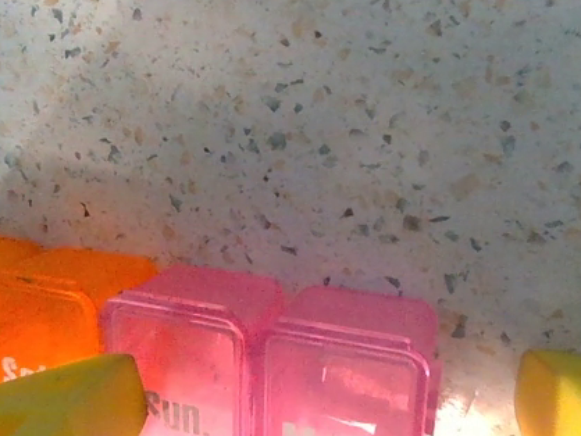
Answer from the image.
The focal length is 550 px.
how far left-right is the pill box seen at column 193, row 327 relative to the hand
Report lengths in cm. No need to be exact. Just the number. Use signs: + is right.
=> -2
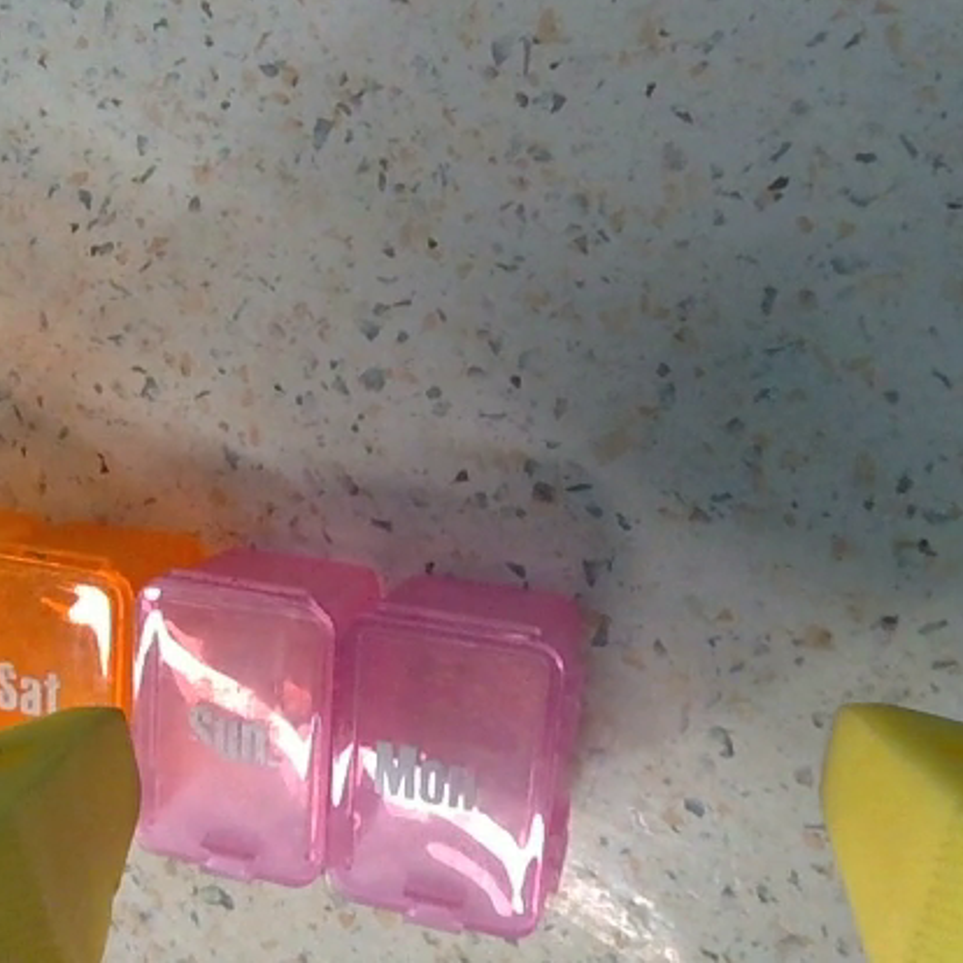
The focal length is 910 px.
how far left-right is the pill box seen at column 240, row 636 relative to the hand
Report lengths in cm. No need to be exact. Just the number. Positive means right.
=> -3
